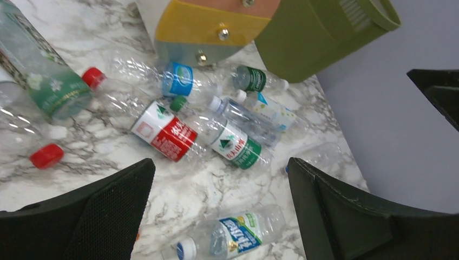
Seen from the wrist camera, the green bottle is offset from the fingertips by 24.1 centimetres to the left.
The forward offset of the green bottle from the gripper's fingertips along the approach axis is 17.6 centimetres.
